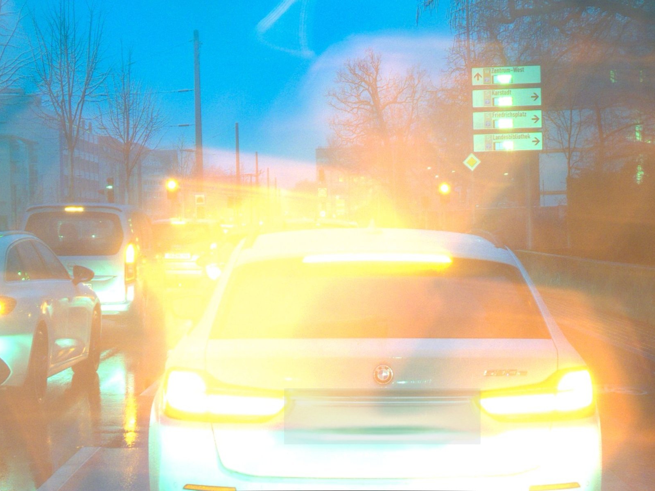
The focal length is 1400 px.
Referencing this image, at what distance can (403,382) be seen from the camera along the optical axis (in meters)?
4.97

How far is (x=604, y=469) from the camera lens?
4.98 metres

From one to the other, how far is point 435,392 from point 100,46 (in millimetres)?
30197

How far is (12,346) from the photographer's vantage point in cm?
1061

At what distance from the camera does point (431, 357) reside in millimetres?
4992

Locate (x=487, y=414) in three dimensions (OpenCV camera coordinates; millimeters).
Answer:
(569, 595, 4976)

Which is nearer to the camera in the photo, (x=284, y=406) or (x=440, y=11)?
(x=284, y=406)

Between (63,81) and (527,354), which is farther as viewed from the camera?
(63,81)

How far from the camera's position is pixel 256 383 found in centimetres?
499

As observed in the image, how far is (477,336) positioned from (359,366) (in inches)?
17.1

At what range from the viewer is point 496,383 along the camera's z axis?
16.4 ft

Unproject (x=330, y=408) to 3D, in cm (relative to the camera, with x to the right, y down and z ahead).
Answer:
(1, 58, 499)

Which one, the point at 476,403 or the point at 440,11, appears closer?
the point at 476,403

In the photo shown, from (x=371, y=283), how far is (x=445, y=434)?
0.60 metres

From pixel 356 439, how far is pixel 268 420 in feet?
1.05

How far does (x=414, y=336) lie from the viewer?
16.5 feet

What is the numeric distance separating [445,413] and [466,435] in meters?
0.10

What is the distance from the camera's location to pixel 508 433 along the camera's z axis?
5010 millimetres

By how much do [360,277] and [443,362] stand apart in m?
0.42

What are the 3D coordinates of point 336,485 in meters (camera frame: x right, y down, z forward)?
(0.03, 0.85, 4.98)

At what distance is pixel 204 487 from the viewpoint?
4960 millimetres
